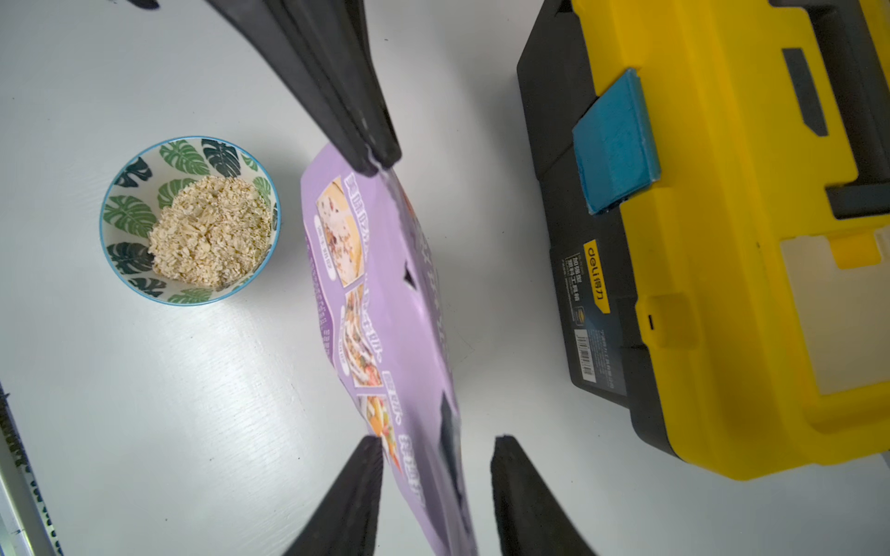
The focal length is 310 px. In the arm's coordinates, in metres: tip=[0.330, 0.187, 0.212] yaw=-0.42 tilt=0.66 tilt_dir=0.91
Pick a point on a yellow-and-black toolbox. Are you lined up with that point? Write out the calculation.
Yellow-and-black toolbox: at (746, 241)
Going straight down, the gripper lands at: (439, 451)
Error right in the picture ~ 0.148 m
Error up in the picture ~ 0.074 m
Picture right, in the arm's axes = (cos(yaw), sin(yaw)) = (cos(-0.42), sin(-0.42)) = (0.913, -0.408)
Picture up, in the arm's axes = (-sin(yaw), cos(yaw)) = (0.408, 0.913)
Move = error right * picture right + error up * picture up = 0.148 * (0.913, -0.408) + 0.074 * (0.408, 0.913) = (0.165, 0.007) m
Target = tip + move = (0.330, 0.187) + (0.165, 0.007) = (0.495, 0.194) m
Distance to move = sqrt(0.165**2 + 0.007**2) = 0.165 m
Lined up (within 0.02 m)? 0.165 >= 0.02, so no
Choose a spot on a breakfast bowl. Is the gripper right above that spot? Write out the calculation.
Breakfast bowl: at (129, 217)
Going straight down, the gripper lands at: (439, 451)
Error right in the picture ~ -0.211 m
Error up in the picture ~ 0.112 m
Picture right, in the arm's axes = (cos(yaw), sin(yaw)) = (cos(-0.42), sin(-0.42)) = (0.913, -0.408)
Picture up, in the arm's axes = (-sin(yaw), cos(yaw)) = (0.408, 0.913)
Move = error right * picture right + error up * picture up = -0.211 * (0.913, -0.408) + 0.112 * (0.408, 0.913) = (-0.147, 0.188) m
Target = tip + move = (0.330, 0.187) + (-0.147, 0.188) = (0.183, 0.375) m
Distance to move = sqrt((-0.147)**2 + 0.188**2) = 0.239 m
Lined up (within 0.02 m)? 0.239 >= 0.02, so no
